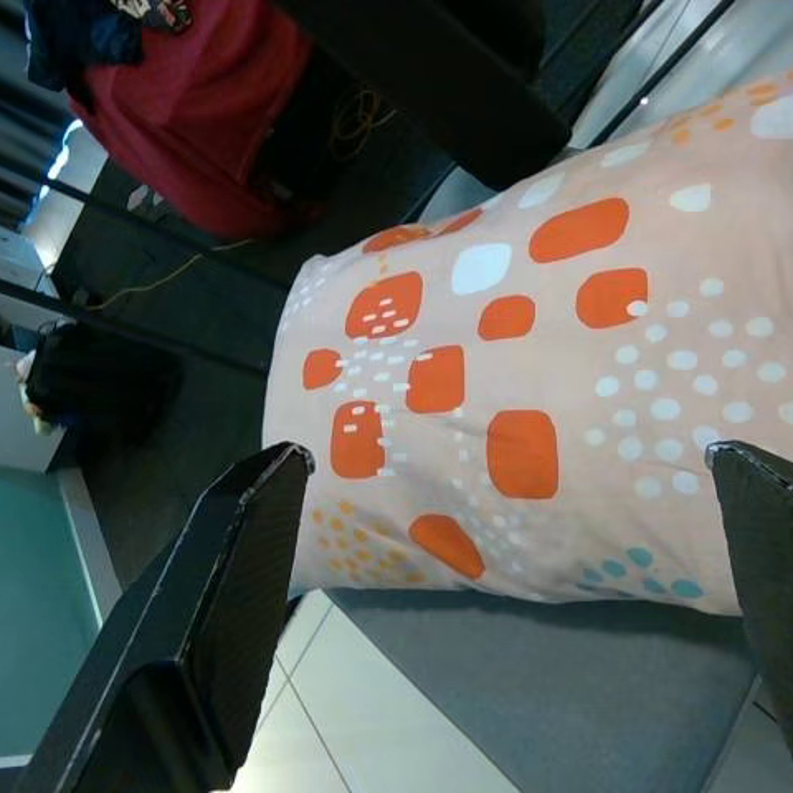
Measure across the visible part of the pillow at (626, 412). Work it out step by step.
Physical size ≈ 35.5 cm
Edge pixels: (626, 139), (626, 597)
Apparent size = 597 − 139 = 458 px
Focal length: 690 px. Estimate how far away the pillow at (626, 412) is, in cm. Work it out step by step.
Distance = focal length × physical size ÷ apparent size = 690 × 35.5 ÷ 458 = 53.5 cm
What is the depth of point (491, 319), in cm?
53.0
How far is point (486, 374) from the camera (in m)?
0.51
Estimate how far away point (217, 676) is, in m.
0.07
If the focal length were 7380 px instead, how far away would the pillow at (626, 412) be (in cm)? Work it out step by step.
Distance = focal length × physical size ÷ apparent size = 7380 × 35.5 ÷ 458 = 572.0 cm
